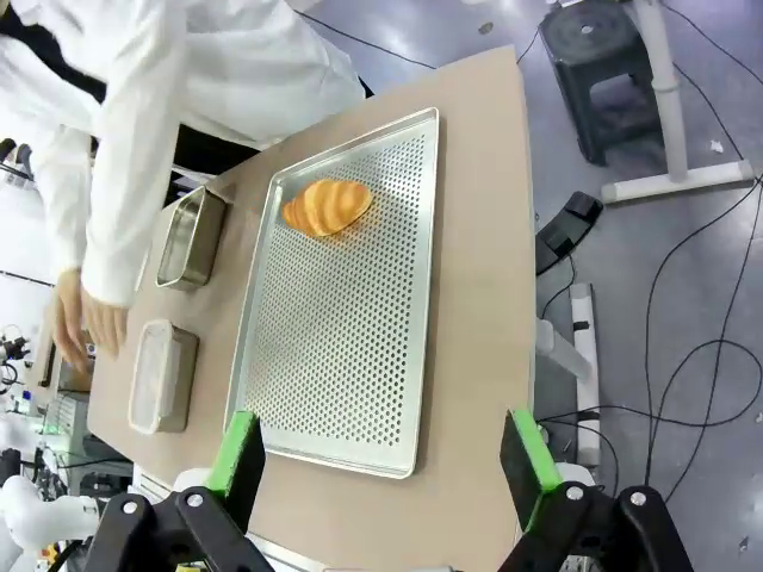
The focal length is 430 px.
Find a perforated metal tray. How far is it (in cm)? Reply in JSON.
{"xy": [332, 344], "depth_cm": 47.9}
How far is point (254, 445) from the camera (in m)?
0.12
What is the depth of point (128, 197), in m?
0.44
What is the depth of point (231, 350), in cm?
60.1
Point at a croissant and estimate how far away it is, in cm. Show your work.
Location: (327, 205)
Endpoints: (312, 184), (343, 229)
Size in pixels = √((343 − 312)² + (229 − 184)²) = 55 px
True size ≈ 6.8 cm
Depth = focal length × true size ÷ size in pixels = 430 × 6.8 ÷ 55 = 53.2 cm
